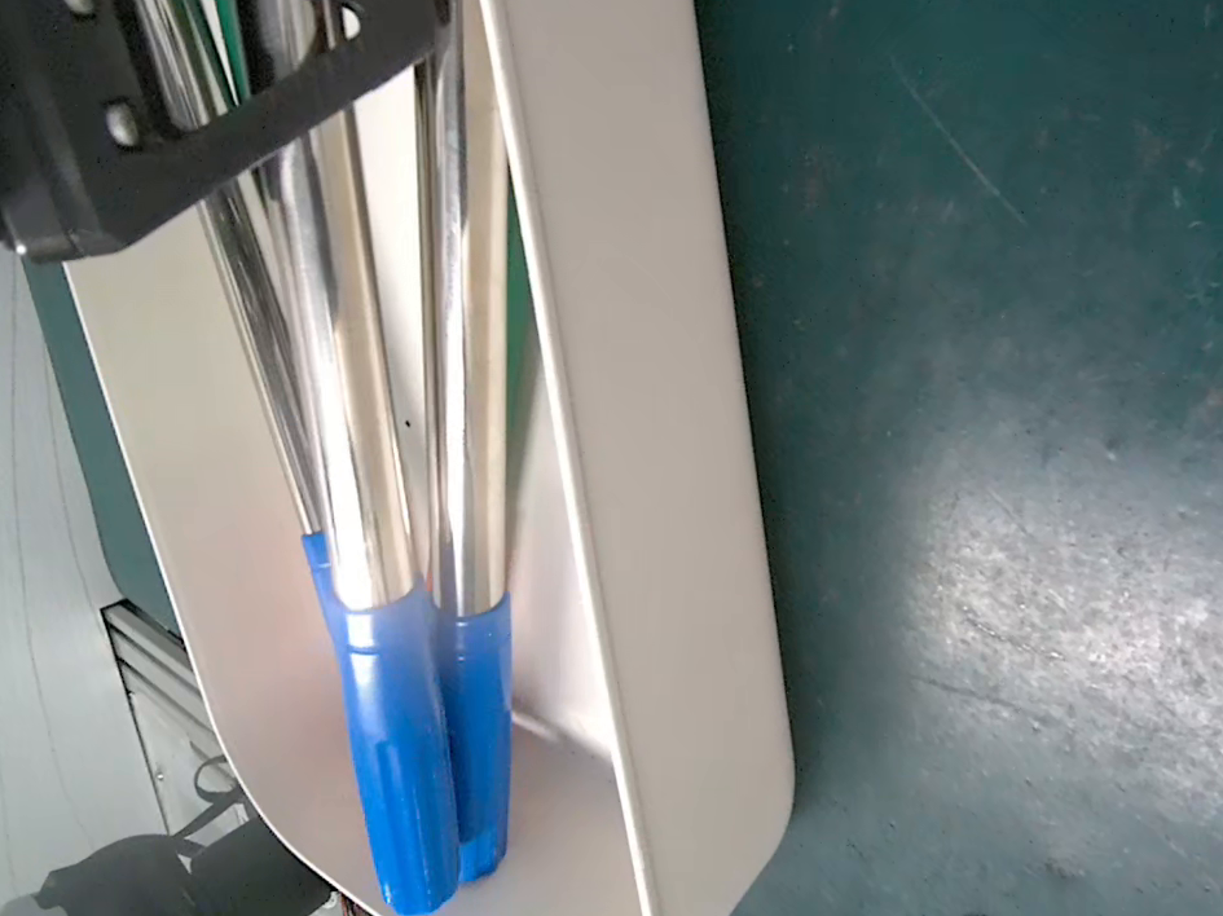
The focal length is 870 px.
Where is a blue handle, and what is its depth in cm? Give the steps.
Location: (381, 641)
Endpoints: (348, 729), (442, 708)
Apparent span = √((442 - 348)² + (729 - 708)²) = 96 px
True span ≈ 2.8 cm
Depth = focal length × true span / apparent span = 870 × 2.8 / 96 = 25.4 cm
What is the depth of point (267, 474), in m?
0.357
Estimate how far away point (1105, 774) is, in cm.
20.8
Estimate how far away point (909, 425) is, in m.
0.214
